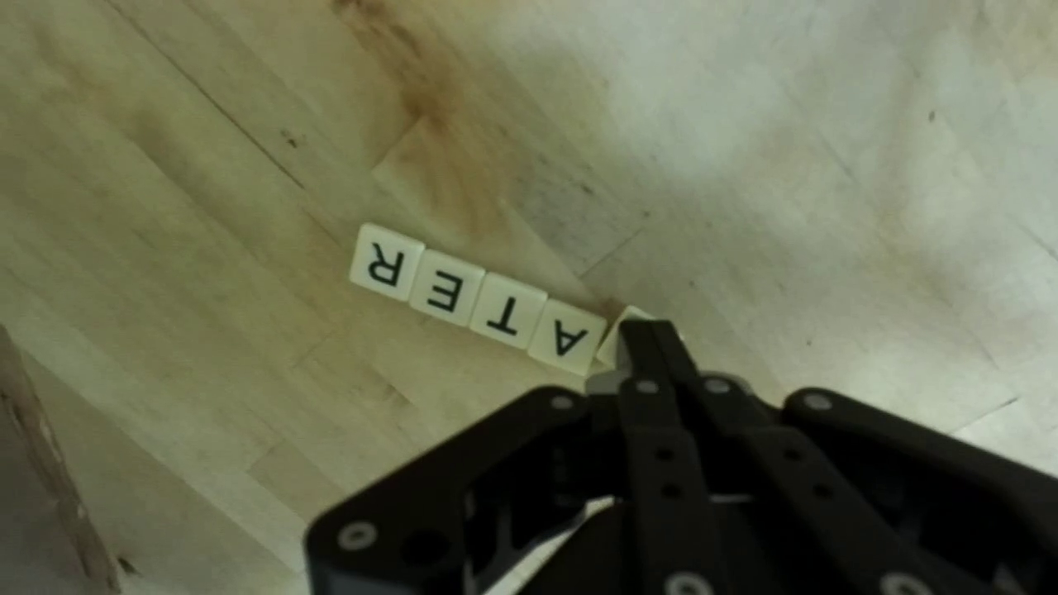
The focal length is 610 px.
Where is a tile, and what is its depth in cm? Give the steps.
Location: (446, 287)
Edge pixels: (415, 277), (476, 297)
Apparent size = sqrt((476 - 415)^2 + (297 - 277)^2) = 64 px
Actual size ≈ 1.8 cm
Distance from the camera = focal length * actual size / apparent size = 610 * 1.8 / 64 = 17.2 cm
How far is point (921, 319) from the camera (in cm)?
16.2
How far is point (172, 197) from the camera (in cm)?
17.9
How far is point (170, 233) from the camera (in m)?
0.184
